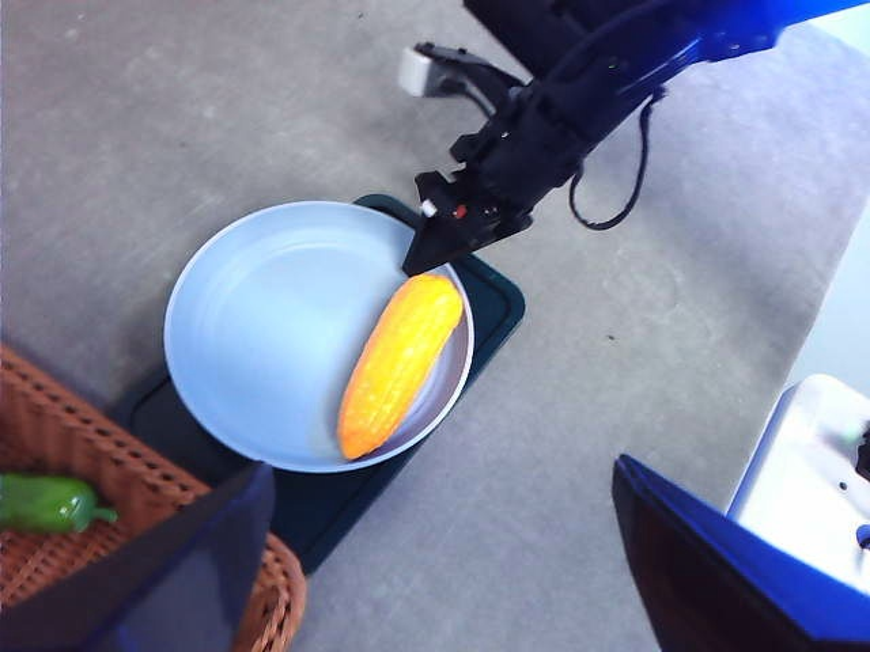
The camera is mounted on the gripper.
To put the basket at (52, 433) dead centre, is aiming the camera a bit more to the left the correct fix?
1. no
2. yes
2. yes
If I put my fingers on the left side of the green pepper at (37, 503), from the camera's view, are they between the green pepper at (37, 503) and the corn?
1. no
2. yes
1. no
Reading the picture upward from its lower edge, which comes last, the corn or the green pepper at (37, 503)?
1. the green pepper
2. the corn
2. the corn
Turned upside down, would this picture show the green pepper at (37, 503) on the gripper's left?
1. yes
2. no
2. no
